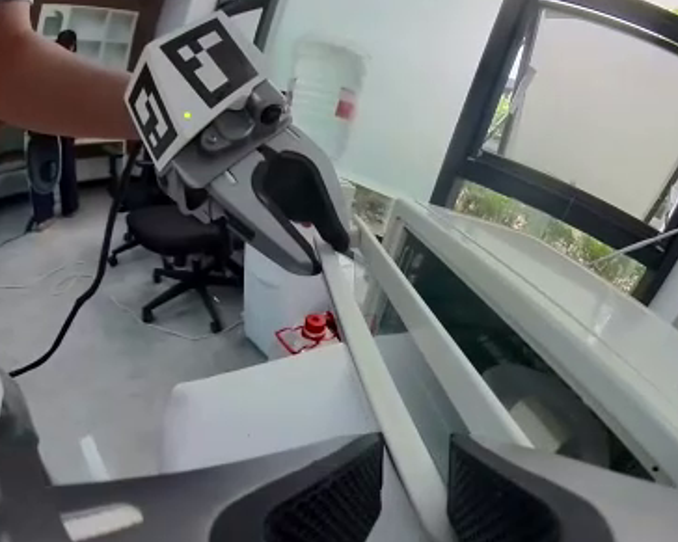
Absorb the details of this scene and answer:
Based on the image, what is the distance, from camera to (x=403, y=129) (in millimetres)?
1258

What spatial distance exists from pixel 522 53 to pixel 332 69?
0.77 meters

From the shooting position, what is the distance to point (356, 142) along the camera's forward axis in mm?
1454

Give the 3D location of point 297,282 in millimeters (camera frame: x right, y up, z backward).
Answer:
(-158, -41, -1083)

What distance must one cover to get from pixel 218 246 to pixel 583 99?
1648 millimetres

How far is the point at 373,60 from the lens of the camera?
1278 mm

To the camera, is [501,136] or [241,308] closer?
[501,136]

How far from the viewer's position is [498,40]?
801 millimetres

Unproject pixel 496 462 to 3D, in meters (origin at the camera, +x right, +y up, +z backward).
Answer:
(0.039, -0.051, -0.057)

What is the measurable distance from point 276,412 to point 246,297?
995 millimetres

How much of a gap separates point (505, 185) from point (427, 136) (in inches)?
17.15

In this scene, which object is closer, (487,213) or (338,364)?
(338,364)

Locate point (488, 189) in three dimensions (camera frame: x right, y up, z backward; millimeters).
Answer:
(578, 341, -1003)

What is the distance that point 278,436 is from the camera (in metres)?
0.30

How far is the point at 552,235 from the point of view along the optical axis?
36.39 inches

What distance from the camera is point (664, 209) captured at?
0.65 meters

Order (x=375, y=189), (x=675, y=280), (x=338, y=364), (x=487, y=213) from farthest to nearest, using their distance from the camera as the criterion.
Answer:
(x=375, y=189) → (x=487, y=213) → (x=675, y=280) → (x=338, y=364)

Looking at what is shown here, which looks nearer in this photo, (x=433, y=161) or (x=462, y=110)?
(x=462, y=110)

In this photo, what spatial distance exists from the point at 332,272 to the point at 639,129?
1.31 meters

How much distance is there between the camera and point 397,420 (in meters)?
0.10

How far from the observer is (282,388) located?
14.46 inches

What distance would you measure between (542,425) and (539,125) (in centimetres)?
125.3

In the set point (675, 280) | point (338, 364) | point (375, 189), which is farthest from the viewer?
point (375, 189)
